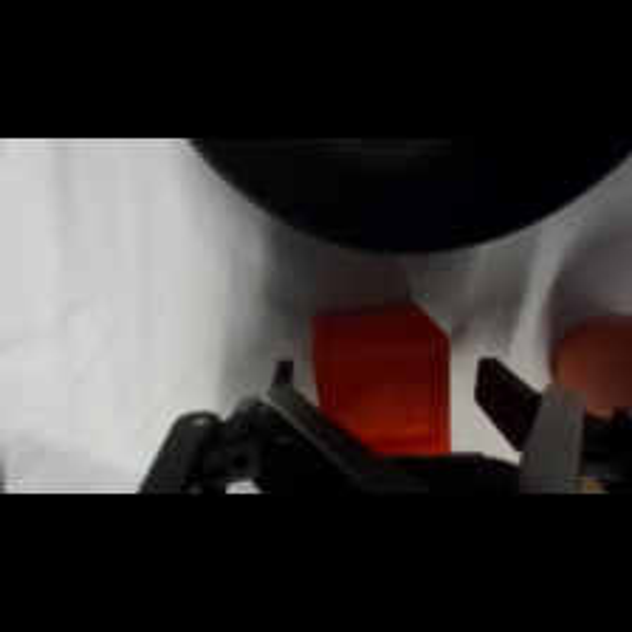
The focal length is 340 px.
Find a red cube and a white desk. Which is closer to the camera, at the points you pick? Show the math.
Red cube: pixel (379, 376), depth ≈ 14.3 cm
White desk: pixel (128, 297), depth ≈ 18.3 cm
Compare the depths: 14.3 < 18.3
Closer to the camera: red cube
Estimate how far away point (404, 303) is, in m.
0.185
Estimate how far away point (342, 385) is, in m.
0.144
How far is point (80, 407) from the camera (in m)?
0.202
